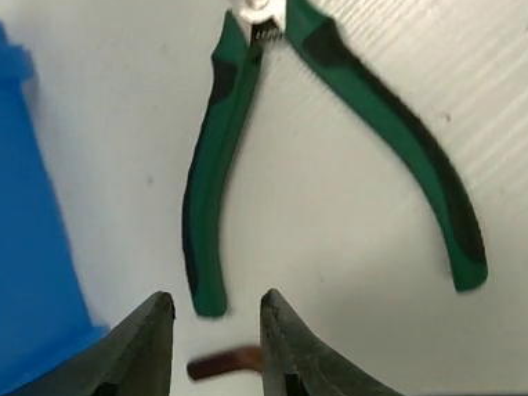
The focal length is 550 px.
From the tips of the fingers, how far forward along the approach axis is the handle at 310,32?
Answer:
93 millimeters
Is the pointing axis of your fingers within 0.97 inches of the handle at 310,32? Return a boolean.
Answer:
false
